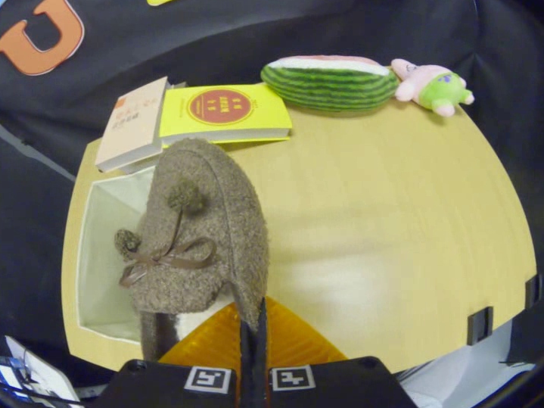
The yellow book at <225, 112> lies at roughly 17.7 in from the camera.
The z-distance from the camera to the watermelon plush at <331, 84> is 15.8 in.
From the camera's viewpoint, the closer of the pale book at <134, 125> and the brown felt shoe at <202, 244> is the brown felt shoe.
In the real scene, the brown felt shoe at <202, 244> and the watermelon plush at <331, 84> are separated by 16.9 in, point to point.
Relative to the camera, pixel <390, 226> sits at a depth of 14.8 in.
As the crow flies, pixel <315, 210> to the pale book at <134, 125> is 16.7 in.
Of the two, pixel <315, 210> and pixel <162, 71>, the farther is pixel <162, 71>.
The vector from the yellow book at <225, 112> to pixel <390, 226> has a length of 15.5 in.
